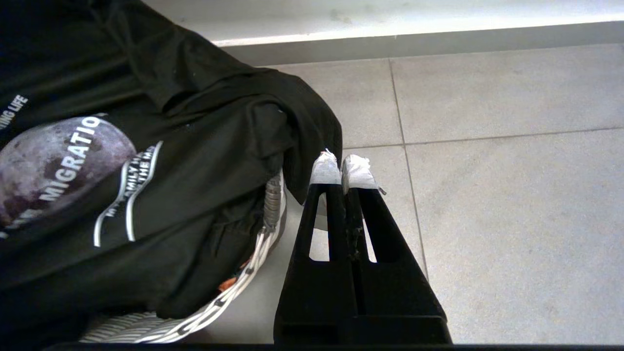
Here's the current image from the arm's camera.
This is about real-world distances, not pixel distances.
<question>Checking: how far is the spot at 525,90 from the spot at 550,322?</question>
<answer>I get 494 mm.</answer>
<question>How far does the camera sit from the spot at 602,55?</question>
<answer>The spot at 602,55 sits about 746 mm away.</answer>
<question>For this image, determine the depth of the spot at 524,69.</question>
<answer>I'd estimate 740 mm.</answer>
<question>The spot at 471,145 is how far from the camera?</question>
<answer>Its depth is about 688 mm.</answer>
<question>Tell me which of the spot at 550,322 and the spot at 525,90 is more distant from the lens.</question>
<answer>Farther: the spot at 525,90</answer>
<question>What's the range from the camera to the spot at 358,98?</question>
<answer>It's 732 mm away.</answer>
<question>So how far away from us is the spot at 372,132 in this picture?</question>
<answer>705 mm or so.</answer>
